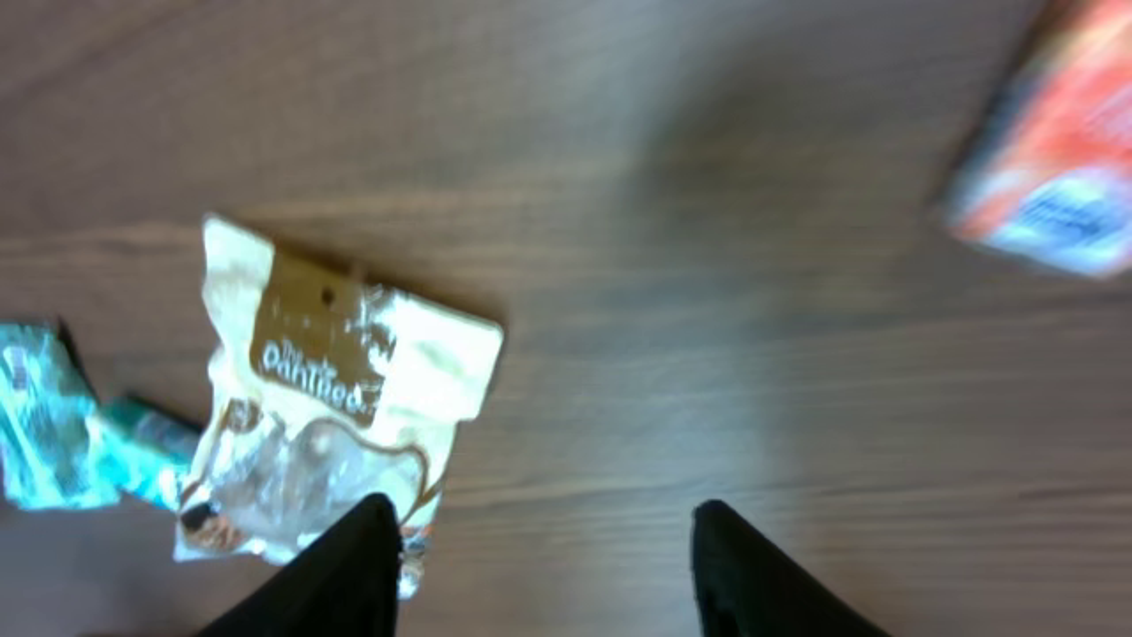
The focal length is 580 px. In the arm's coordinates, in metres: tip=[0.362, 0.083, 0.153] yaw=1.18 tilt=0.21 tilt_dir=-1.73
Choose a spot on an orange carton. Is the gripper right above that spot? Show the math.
Orange carton: pixel (1044, 202)
Going straight down, the gripper lands at: (641, 226)
Error right in the image: about 0.124 m
Error up in the image: about 0.025 m
Image right, in the arm's axes = (cos(yaw), sin(yaw)) = (cos(1.18), sin(1.18)) = (0.381, 0.925)
Image up, in the arm's axes = (-sin(yaw), cos(yaw)) = (-0.925, 0.381)
Move = error right * image right + error up * image up = 0.124 * (0.381, 0.925) + 0.025 * (-0.925, 0.381) = (0.024, 0.124) m
Target = tip + move = (0.362, 0.083) + (0.024, 0.124) = (0.386, 0.207) m
Length of the move = sqrt(0.024^2 + 0.124^2) = 0.126 m
Lined up (within 0.02 m)? 0.126 >= 0.02, so no
